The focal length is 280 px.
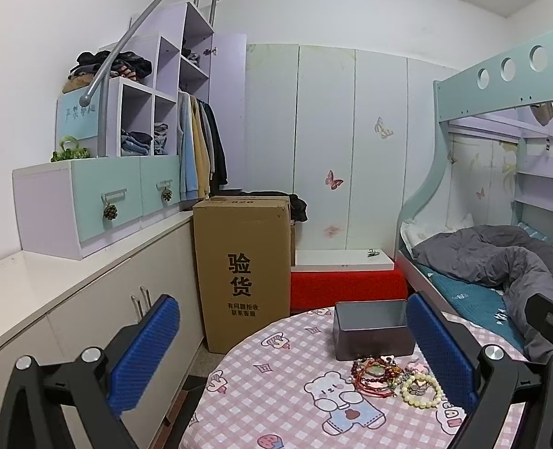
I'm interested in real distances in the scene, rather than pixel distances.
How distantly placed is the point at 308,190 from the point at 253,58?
101.6cm

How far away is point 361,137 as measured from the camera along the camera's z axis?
70.47 inches

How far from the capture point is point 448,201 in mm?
1822

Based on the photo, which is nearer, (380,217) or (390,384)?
(390,384)

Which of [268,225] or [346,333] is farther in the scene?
[268,225]

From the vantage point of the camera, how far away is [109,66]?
0.726 meters

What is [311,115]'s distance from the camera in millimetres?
1783

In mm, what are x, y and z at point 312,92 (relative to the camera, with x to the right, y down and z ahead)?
(233, -895, 1745)

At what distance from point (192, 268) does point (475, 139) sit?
7.071ft

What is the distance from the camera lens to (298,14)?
1613 millimetres

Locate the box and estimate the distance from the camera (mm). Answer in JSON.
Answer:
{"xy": [373, 330], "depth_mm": 411}

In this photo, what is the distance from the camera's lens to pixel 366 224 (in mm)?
1927

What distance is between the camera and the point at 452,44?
5.067 ft

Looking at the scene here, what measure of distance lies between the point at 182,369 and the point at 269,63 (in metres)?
1.919

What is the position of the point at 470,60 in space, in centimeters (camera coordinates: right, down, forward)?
(154.1, -132.4, 155.6)

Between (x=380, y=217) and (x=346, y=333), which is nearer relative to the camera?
(x=346, y=333)

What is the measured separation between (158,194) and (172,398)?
0.899m

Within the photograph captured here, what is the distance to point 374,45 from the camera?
1.629m
